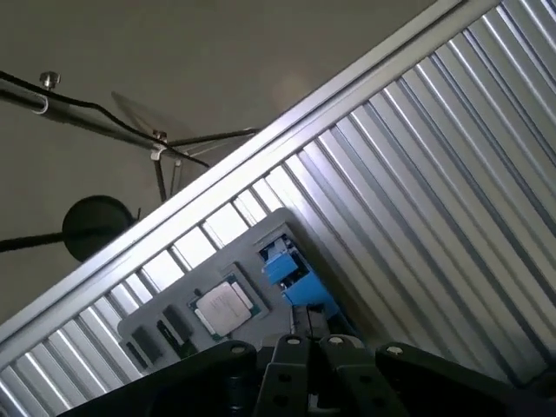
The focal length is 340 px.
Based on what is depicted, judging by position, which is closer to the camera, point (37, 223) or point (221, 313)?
point (221, 313)

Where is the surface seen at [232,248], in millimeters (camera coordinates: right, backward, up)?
(-46, -329, -37)

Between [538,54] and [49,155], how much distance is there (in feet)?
4.328

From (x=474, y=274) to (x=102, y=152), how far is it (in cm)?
116.3

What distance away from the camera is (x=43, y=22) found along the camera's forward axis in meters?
1.125

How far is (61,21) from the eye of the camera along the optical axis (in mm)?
1126

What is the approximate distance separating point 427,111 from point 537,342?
25.8 cm

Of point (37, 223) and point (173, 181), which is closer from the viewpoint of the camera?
point (173, 181)

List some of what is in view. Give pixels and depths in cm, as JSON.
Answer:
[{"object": "blue caddy", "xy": [290, 275], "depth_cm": 18.2}]

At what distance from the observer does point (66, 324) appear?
338mm

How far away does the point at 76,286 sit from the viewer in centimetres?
33.7

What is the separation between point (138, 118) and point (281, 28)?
0.568 metres

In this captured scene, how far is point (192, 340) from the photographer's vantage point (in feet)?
1.085

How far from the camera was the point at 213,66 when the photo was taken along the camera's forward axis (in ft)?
3.732

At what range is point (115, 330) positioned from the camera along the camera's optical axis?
33.8 centimetres

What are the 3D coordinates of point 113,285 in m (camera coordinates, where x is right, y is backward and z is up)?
(-0.166, -0.338, -0.075)

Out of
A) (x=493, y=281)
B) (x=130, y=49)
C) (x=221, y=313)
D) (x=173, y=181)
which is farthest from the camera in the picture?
(x=130, y=49)

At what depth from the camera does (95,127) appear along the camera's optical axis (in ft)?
1.732
